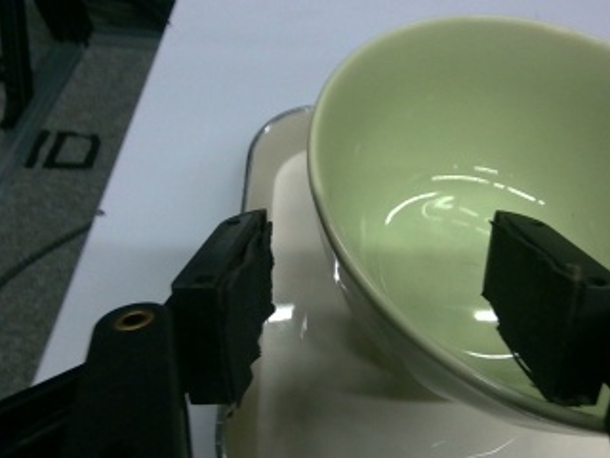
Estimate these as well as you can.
Would the surface at (203, 416) be farther from the viewpoint than the surface at (206, 73)? (Y/N)
Answer: N
How far off is the surface at (252, 436) from whoever took this picture (inches)?
Answer: The surface at (252, 436) lies at roughly 4.7 in from the camera.
whether the surface at (477, 174) is farther from the viewer than the surface at (536, 67)
(Y/N)
Answer: Y
Which is the more faraway one, the surface at (96, 189) or the surface at (574, 367)?
Answer: Between the surface at (96, 189) and the surface at (574, 367), the one lying at greater depth is the surface at (96, 189).
So how far is the surface at (206, 73) from the surface at (536, 67) (inches)?
Answer: Going straight from the surface at (206, 73) to the surface at (536, 67) covers 5.8 in.
How far is the surface at (477, 174) to the surface at (574, 367) (inches)?
Answer: As the crow flies, the surface at (477, 174) to the surface at (574, 367) is 3.9 in.
